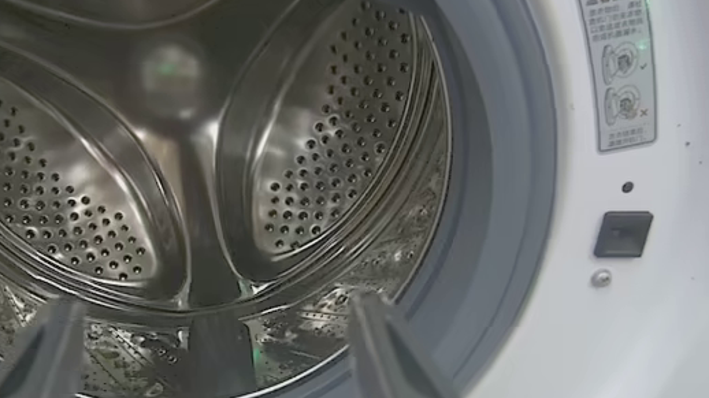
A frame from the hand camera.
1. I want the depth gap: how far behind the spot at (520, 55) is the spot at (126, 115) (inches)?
13.7 inches
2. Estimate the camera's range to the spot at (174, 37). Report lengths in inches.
24.7 inches
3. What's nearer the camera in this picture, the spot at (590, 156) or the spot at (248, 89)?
the spot at (590, 156)
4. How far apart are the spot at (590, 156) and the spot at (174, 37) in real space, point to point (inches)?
17.0 inches
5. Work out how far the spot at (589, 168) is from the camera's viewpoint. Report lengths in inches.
12.6 inches
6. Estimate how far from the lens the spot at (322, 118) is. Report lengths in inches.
27.3 inches
